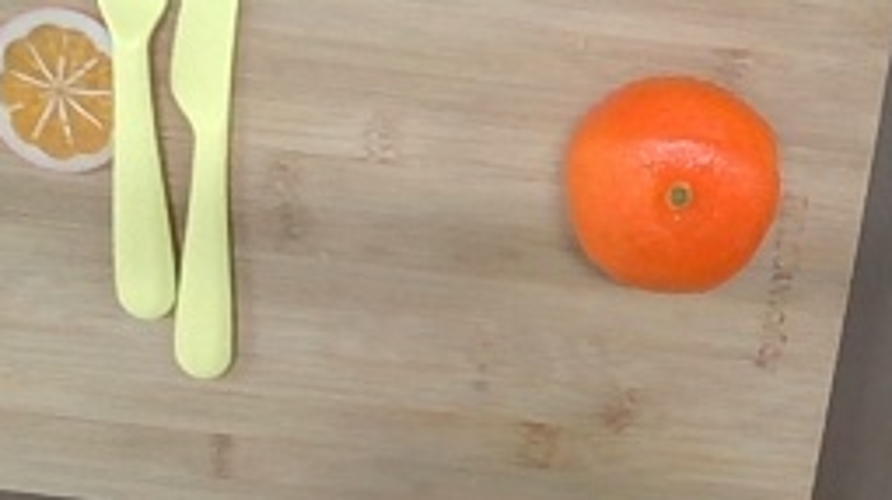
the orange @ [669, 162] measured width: 0.070 meters
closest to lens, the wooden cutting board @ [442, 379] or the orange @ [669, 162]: the orange
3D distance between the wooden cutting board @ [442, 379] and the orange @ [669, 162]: 0.137 meters
